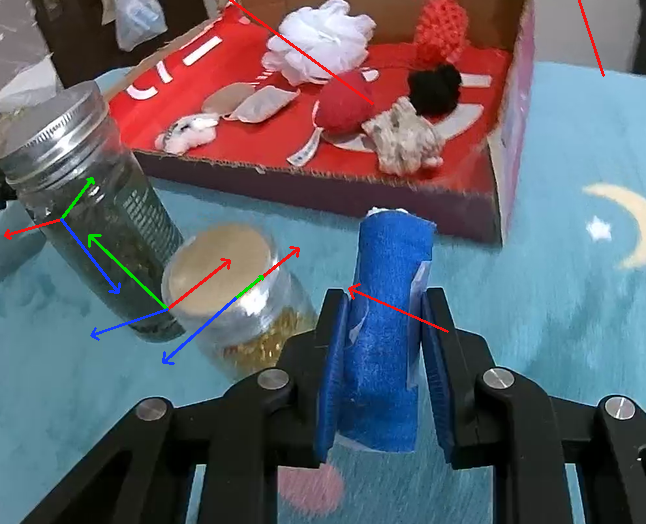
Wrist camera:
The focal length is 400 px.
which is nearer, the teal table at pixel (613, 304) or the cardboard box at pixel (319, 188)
teal table
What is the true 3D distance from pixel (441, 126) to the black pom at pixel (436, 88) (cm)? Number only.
2.7
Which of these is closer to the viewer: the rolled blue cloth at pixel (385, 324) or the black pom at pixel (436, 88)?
rolled blue cloth
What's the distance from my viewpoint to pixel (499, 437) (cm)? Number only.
6.7
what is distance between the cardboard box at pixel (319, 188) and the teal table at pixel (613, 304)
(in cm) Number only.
15.8
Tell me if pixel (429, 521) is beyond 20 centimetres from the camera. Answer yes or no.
No.
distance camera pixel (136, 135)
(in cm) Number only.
34.8
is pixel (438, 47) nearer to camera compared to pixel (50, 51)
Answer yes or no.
Yes.
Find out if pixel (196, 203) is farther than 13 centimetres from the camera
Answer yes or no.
Yes.
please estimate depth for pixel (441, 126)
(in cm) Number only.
26.4
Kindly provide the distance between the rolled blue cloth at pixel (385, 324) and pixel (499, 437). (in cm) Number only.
5.1
